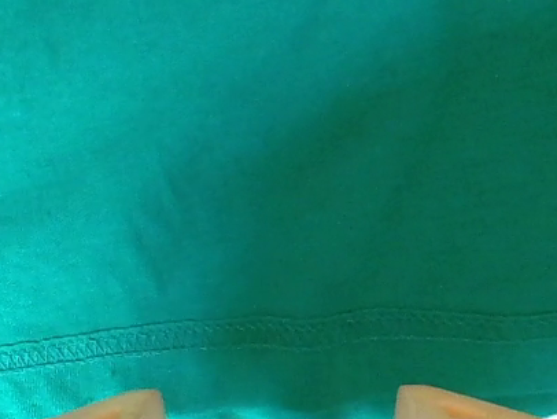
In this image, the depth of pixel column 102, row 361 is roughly 5 inches.
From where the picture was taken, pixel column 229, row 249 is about 5 inches away.
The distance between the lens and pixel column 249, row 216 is 5 inches.
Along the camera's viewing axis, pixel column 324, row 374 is 5 inches out.
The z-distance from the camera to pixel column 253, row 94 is 5 inches.
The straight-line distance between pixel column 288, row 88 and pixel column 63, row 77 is 2 inches.
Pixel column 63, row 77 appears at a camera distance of 5 inches.
